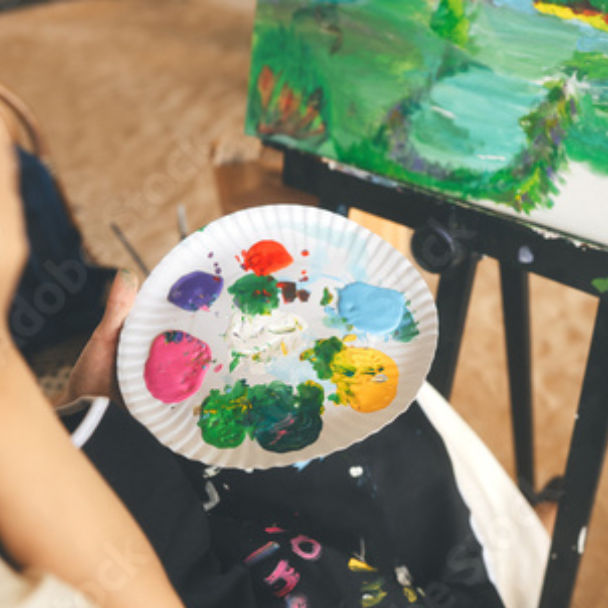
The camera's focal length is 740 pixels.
[request] which one closer to camera, the pink paint blob @ (176,367) or the easel leg @ (520,371)?
[reply] the pink paint blob
[request] camera to the surface at (47,466) distance pls
[reply] 0.267m
[request] Checking: how far is the paint smear on palette @ (262,415) from my camera right now?
[reply] 0.404m
[request] What's the distance from my viewpoint to the white paper plate palette @ (274,339)?
[reply] 0.418m
[request] How much distance separates the camera from the surface at (160,343)?
[reply] 0.401m
[request] distance the easel leg @ (520,371) and the pink paint blob @ (176,367)
[reply] 0.273m
[request] What depth would a depth sensor at the camera report for the surface at (282,510)?
[reply] 0.416m
[request] depth from camera for the surface at (317,439)
[reply] 0.398m
